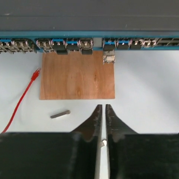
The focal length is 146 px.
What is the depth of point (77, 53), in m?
0.452
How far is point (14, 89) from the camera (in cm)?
43.1
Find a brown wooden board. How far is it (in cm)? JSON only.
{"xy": [78, 74], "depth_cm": 44.2}
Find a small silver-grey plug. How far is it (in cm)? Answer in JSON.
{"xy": [109, 56], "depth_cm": 17.3}
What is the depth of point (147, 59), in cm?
48.2
